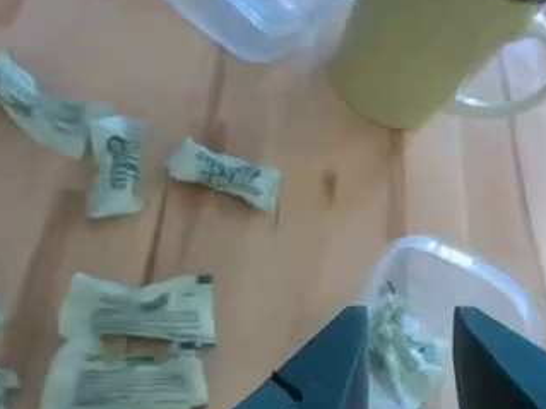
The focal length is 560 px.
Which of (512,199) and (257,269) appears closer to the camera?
(257,269)

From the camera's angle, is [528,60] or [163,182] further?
[528,60]

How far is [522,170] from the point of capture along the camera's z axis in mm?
370

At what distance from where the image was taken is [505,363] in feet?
0.25

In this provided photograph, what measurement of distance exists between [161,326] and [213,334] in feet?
0.07

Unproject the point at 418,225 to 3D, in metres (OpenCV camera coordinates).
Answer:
(0.084, 0.012, 0.314)

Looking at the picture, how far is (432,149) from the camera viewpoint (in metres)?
0.35

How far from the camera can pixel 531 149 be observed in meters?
0.38

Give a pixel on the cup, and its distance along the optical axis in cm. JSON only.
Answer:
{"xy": [444, 23], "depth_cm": 27.8}

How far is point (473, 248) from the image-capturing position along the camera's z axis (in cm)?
31.7

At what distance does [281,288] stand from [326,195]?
2.50 inches

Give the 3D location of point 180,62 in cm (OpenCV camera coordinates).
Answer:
(-4.9, -7.7, 32.5)

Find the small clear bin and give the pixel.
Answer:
[500, 307]

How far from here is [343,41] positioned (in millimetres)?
340

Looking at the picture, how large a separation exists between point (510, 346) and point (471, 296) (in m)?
0.18

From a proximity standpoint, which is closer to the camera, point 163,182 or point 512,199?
point 163,182

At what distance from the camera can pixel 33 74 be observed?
29.2cm

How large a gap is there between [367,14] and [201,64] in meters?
0.10

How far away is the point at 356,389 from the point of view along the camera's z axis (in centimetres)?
7.5
